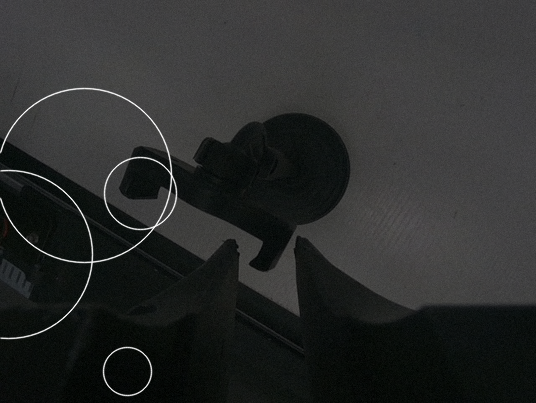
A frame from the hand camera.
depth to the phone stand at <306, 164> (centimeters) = 31.9
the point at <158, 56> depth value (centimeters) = 35.8
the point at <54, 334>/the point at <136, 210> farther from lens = point at <136, 210>
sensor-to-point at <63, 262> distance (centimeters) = 39.8
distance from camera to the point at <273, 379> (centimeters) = 35.2
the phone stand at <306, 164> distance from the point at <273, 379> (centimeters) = 23.2
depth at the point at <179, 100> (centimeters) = 35.6
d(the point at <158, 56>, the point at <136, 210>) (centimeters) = 17.4
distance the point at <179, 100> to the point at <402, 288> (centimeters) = 30.6
